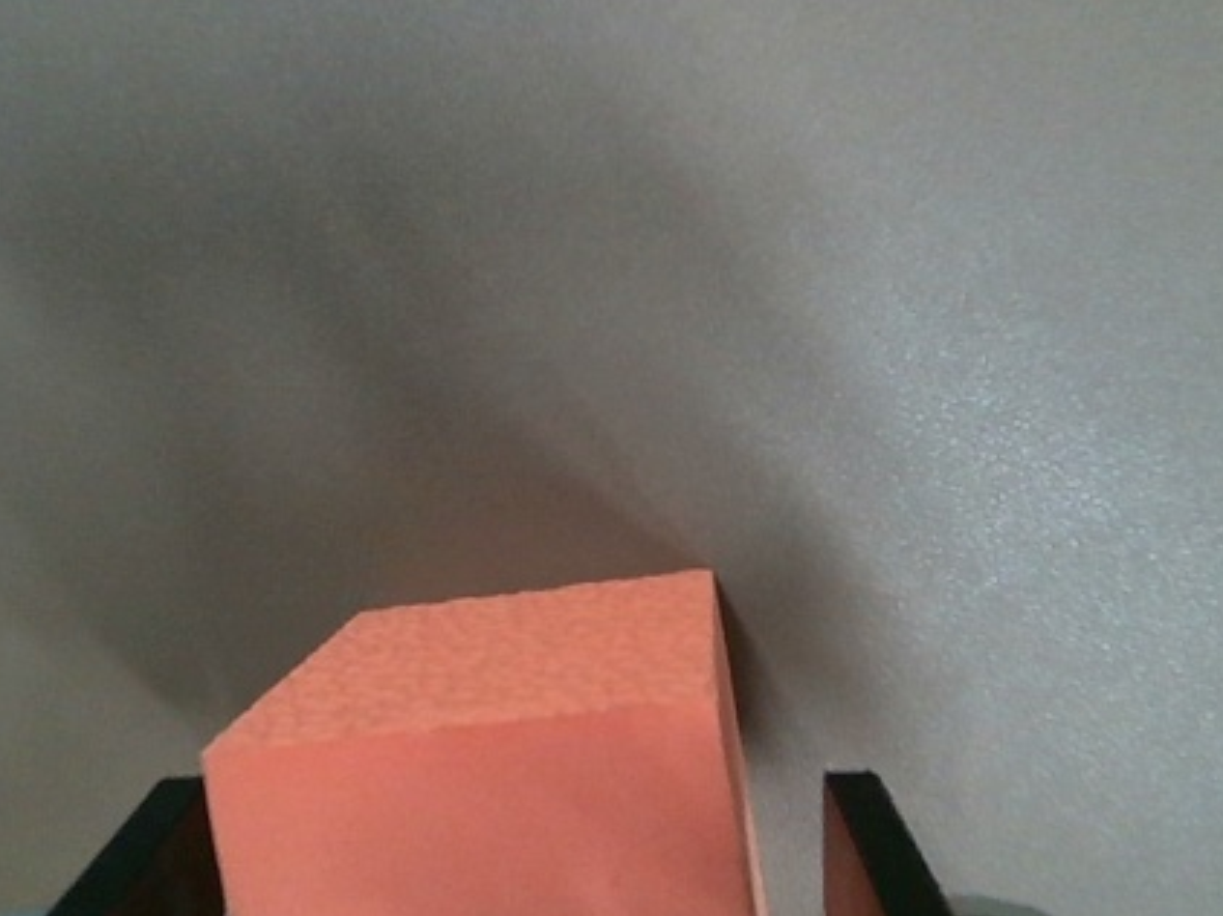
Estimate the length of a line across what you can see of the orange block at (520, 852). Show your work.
Actual size ≈ 5.6 cm
Endpoints: (226, 891), (749, 822)
Size in the image = √((749 − 226)² + (891 − 822)²) = 528 px
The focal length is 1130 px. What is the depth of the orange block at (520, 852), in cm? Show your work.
Depth = focal length × actual size ÷ size in the image = 1130 × 5.6 ÷ 528 = 12.0 cm
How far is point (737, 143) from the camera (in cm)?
17.0
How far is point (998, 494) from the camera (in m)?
0.171
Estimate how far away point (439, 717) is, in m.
0.118
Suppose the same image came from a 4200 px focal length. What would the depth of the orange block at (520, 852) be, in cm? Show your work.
Depth = focal length × actual size ÷ size in the image = 4200 × 5.6 ÷ 528 = 44.5 cm
